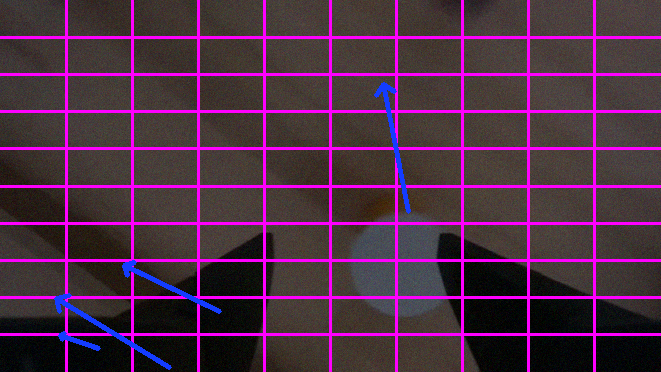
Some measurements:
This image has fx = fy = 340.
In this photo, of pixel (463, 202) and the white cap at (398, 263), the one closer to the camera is the white cap at (398, 263).
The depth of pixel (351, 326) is 22.3 centimetres.
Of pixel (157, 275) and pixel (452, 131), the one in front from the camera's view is pixel (452, 131).
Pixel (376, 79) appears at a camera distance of 19.4 centimetres.
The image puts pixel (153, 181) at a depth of 22.1 centimetres.
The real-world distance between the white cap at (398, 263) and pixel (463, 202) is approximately 8.0 centimetres.
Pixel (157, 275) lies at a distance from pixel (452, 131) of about 21.5 centimetres.
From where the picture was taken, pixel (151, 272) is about 23.3 centimetres away.
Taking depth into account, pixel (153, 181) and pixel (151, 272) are 6.5 centimetres apart.
